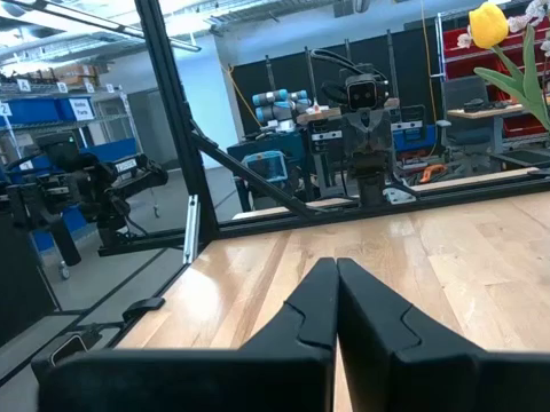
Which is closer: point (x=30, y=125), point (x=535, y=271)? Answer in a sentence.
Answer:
That would be point (x=535, y=271).
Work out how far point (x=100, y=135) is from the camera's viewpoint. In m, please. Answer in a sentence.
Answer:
I'd estimate 4.16 m.
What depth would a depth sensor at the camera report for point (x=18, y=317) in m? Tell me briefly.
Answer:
About 2.50 m.
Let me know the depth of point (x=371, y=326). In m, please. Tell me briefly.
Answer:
Maybe 0.07 m.
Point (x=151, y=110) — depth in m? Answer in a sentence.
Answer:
It's 4.51 m away.
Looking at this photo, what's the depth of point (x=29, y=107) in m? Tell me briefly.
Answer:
Close to 3.36 m.
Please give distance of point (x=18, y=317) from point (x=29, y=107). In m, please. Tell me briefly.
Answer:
Roughly 1.87 m in a straight line.
